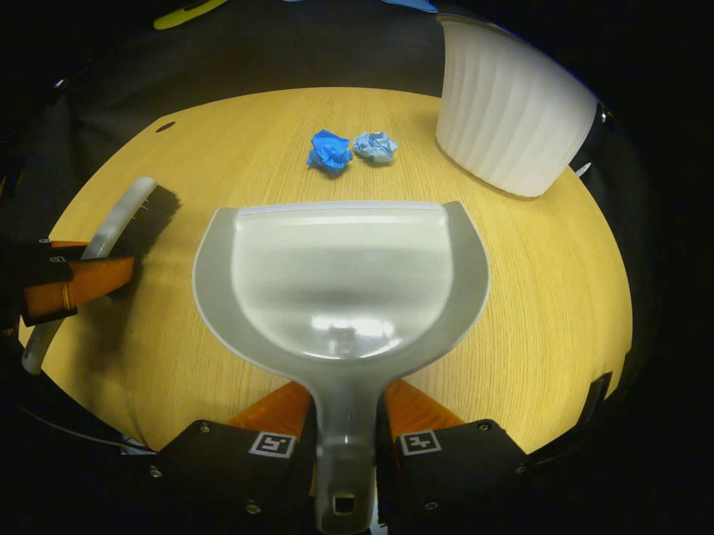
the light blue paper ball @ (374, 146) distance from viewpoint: 9in
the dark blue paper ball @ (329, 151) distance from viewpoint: 8in
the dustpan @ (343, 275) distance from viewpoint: 7in
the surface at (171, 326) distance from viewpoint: 6in
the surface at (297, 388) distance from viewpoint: 5in
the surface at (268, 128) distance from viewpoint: 11in
